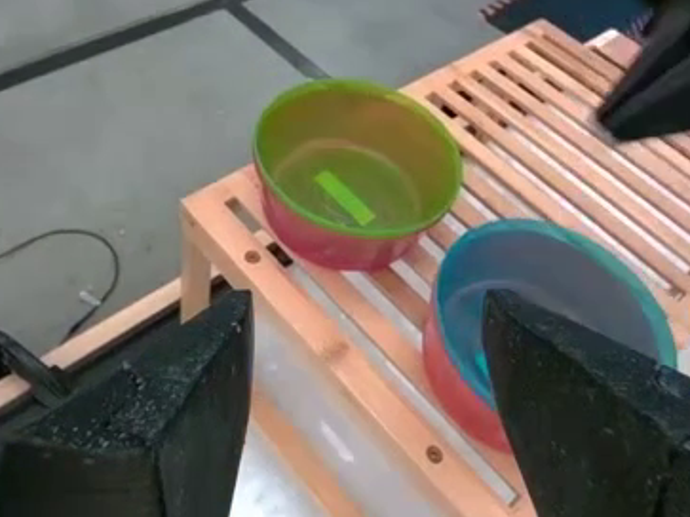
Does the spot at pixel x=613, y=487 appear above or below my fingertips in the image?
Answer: In the image, the spot at pixel x=613, y=487 is below the fingertips.
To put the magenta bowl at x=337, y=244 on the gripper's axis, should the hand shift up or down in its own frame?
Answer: In the gripper frame, the vertical direction toward the magenta bowl at x=337, y=244 is down.
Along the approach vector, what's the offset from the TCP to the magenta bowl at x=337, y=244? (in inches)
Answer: Around 8.2 inches forward.
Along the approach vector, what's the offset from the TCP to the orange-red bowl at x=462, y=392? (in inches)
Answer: Around 5.8 inches forward.
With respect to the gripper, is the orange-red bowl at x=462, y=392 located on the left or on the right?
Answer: right
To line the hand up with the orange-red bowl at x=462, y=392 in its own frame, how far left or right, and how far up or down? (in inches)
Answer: It's 2.3 inches right and 4.9 inches down in the gripper's frame.
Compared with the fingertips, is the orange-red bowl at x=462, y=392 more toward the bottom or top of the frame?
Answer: The orange-red bowl at x=462, y=392 is nearer the bottom of the frame than the fingertips.
